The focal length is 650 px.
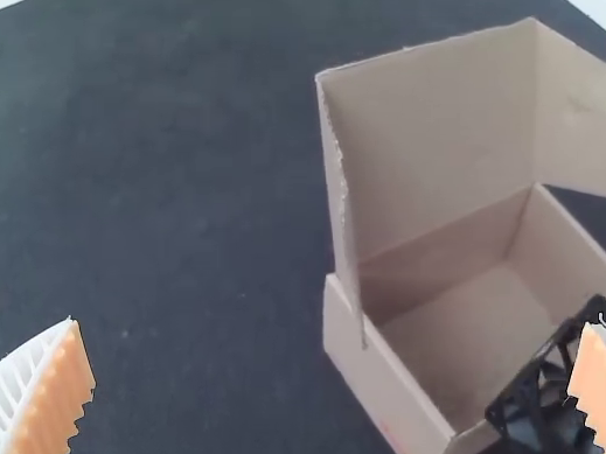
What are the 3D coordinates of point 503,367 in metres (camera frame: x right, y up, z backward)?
(0.144, -0.101, -0.439)

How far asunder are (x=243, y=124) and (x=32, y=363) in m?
0.51

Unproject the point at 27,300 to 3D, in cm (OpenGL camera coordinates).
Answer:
(-22.2, -5.8, -46.9)

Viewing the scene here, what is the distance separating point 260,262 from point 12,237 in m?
0.23

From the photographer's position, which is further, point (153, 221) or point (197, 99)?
point (197, 99)

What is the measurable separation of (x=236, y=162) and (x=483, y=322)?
0.26 metres

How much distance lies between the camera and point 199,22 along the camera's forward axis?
0.73 metres

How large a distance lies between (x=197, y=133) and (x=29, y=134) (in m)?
0.18

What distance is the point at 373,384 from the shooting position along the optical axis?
1.270 feet

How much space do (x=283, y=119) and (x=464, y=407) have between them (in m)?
0.33

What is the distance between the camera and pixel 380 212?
0.38 m

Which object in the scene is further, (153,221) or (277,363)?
(153,221)

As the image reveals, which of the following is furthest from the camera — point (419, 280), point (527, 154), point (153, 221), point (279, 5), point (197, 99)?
point (279, 5)

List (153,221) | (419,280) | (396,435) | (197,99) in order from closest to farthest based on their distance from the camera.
(396,435)
(419,280)
(153,221)
(197,99)

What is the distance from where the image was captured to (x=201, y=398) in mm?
423

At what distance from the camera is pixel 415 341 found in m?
0.45

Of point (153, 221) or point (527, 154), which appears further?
point (153, 221)

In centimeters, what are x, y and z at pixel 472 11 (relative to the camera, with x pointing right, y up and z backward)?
(21.7, 28.3, -77.4)

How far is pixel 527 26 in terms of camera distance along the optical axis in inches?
14.30

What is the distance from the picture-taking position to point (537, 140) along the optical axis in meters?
0.41

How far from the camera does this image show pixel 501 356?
445 millimetres

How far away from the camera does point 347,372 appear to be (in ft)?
1.40

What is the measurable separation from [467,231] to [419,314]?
0.248ft
